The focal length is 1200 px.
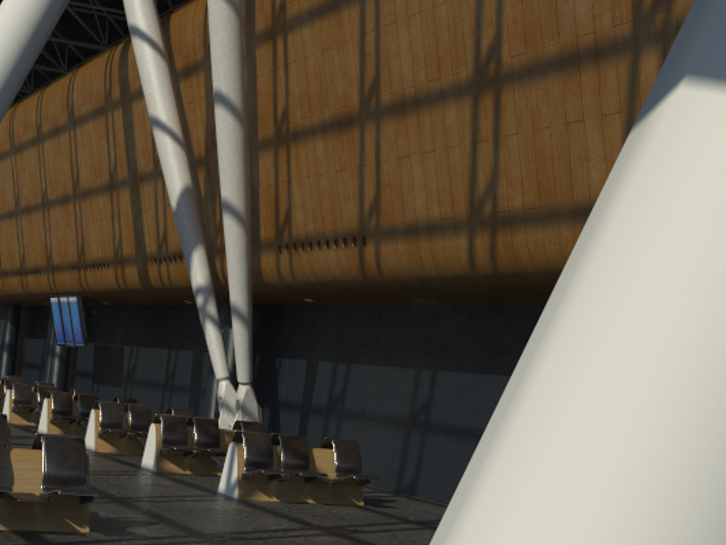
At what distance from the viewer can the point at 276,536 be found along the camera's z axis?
1220 centimetres

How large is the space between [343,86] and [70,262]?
14244mm

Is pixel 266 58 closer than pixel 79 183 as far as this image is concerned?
Yes

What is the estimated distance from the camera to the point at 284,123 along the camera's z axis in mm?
18902

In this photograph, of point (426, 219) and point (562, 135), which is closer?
point (562, 135)

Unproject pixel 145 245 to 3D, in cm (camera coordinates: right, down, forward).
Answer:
(-448, -55, 2484)

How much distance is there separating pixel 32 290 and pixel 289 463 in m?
19.2

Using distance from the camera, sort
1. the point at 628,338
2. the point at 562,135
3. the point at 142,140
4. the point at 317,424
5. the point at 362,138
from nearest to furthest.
1. the point at 628,338
2. the point at 562,135
3. the point at 362,138
4. the point at 317,424
5. the point at 142,140

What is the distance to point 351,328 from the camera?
21.0m

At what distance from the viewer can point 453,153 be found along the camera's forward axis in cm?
1510

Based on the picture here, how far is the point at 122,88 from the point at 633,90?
14817 mm

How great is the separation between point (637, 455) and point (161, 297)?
84.2 ft

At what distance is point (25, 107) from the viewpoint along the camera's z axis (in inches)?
1239

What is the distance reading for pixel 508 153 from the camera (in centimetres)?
1416

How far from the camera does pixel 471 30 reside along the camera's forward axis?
14.5 m

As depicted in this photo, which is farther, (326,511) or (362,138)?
(362,138)

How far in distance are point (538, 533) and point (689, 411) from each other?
70 mm

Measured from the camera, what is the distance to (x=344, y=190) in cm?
1752

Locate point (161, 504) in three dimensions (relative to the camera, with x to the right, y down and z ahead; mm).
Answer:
(-2353, 2708, 13848)

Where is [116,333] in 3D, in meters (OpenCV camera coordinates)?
(-6.53, 1.63, 31.79)

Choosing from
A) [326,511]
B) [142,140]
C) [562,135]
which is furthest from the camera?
[142,140]

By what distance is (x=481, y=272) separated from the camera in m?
15.0

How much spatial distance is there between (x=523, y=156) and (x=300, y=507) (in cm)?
519
